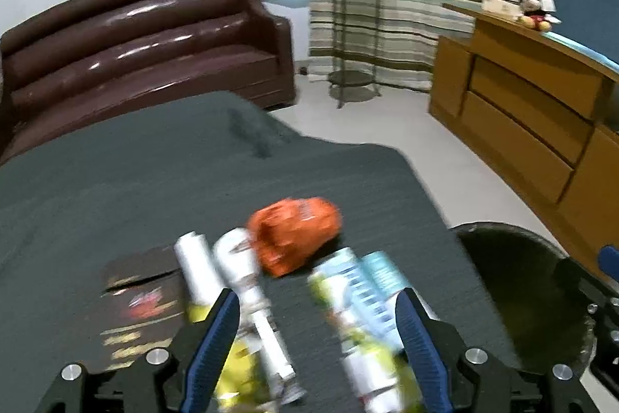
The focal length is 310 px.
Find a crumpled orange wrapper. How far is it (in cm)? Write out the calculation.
Location: (296, 234)
Edges: (254, 250), (339, 213)
Apparent size = √((339 − 254)² + (250 − 213)²) = 93 px
Actual size ≈ 6.0 cm
Depth = focal length × actual size / apparent size = 310 × 6.0 / 93 = 20.0 cm
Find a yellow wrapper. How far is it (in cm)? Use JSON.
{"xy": [251, 400], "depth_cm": 12.7}
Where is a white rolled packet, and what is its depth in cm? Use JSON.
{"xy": [196, 269], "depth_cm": 18.9}
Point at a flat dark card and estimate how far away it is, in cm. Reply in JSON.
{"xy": [141, 295], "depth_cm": 16.2}
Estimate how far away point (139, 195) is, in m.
0.259
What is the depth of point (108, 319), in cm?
14.7
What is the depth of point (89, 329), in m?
0.161
